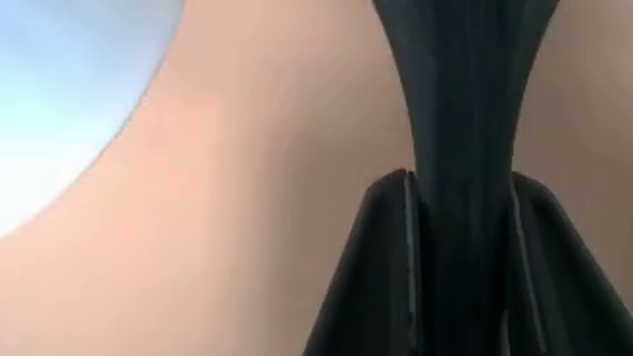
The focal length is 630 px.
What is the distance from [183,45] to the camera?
0.721ft

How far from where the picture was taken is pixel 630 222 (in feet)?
0.555

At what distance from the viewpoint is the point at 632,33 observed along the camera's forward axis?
0.618ft

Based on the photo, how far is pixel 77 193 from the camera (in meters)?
0.211

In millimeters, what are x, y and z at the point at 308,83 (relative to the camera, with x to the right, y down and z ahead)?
(-1, -30, 207)

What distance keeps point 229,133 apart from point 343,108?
37 mm

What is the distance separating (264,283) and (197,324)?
2.3 cm

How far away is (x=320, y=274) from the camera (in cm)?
18.5

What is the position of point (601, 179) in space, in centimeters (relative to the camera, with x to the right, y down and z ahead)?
(8.4, 0.0, 17.5)

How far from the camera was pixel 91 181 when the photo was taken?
211 millimetres

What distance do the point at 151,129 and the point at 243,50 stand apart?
1.55 inches

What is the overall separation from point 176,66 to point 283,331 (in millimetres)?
96

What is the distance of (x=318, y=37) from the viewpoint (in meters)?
0.212

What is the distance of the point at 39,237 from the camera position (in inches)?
8.19

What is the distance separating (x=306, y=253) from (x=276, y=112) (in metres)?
0.048

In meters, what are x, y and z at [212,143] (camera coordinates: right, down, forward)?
(-0.032, -0.011, 0.207)

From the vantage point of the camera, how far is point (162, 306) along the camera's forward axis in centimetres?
19.3

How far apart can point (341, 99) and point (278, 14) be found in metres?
0.039
